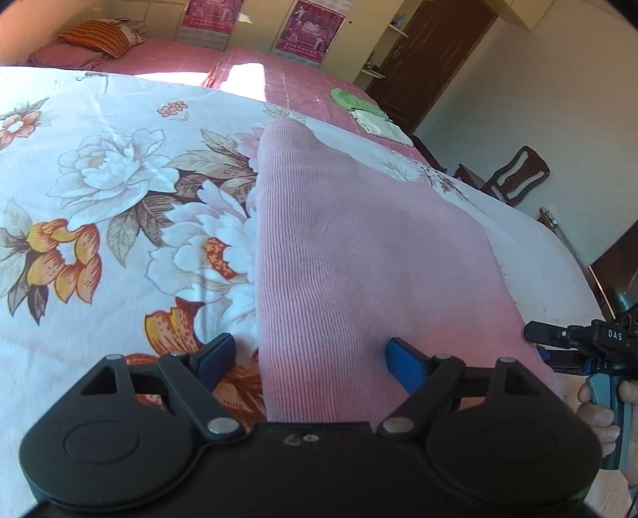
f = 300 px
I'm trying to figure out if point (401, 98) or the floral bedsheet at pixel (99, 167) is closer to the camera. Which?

That would be the floral bedsheet at pixel (99, 167).

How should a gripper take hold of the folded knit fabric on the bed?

Pinch an edge gently, without snagging the knit.

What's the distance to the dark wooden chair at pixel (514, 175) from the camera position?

Looks like 1.944 metres.

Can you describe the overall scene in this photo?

A black gripper with blue-tipped fingers is held over a bed in a bedroom, where a folded piece of fabric lies on a patterned sheet. Another bed, a chair, a door and wall posters are visible in the background. A hand holding a second gripper-like device can be seen at the right edge.

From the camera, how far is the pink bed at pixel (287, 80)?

About 1.144 metres.

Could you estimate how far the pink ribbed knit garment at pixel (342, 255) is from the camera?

Depth: 0.167 metres.

